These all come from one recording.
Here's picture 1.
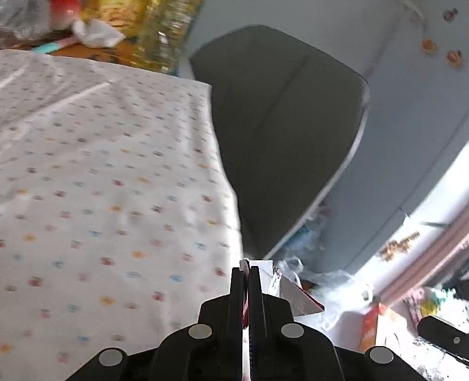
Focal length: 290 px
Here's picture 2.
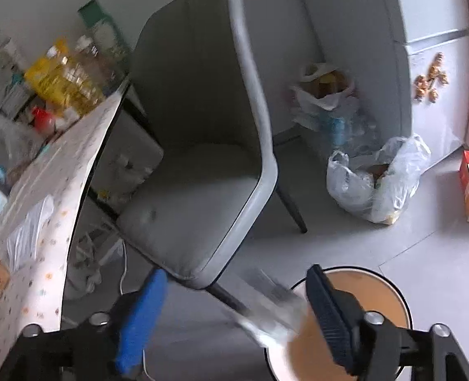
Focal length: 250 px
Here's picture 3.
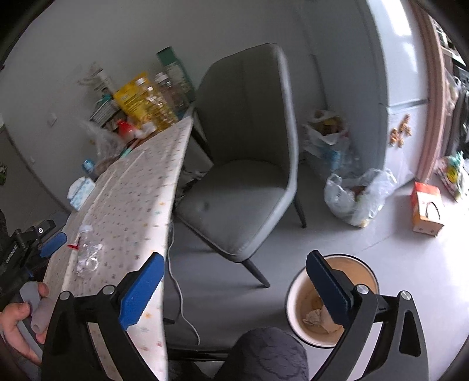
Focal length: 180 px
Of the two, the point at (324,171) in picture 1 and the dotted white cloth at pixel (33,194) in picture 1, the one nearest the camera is the dotted white cloth at pixel (33,194) in picture 1.
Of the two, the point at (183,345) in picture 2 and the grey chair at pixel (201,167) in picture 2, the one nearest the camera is the grey chair at pixel (201,167) in picture 2.
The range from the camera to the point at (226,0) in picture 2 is 40.7 cm.
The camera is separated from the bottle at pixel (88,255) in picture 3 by 23.3 cm.
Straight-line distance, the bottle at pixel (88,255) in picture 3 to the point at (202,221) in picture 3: 43.2 cm.
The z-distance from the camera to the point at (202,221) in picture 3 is 63.9 cm.
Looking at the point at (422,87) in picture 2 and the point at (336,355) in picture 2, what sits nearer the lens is the point at (336,355) in picture 2.
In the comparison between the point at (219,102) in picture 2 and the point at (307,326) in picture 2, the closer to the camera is the point at (307,326) in picture 2.
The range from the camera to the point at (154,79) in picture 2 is 68.7 cm.
